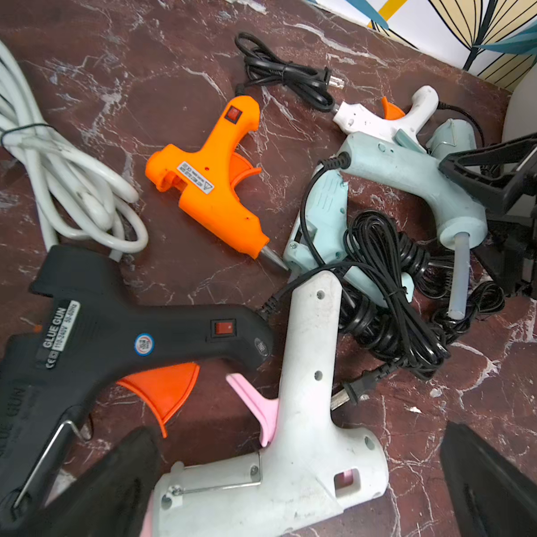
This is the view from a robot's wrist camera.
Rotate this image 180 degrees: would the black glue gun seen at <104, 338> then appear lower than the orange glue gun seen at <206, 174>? no
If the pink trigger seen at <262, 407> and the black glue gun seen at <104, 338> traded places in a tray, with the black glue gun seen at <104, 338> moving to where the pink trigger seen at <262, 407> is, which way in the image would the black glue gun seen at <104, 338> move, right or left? right
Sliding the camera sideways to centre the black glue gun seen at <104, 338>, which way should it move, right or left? left
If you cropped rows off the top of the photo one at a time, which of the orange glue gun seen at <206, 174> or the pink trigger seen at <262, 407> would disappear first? the orange glue gun
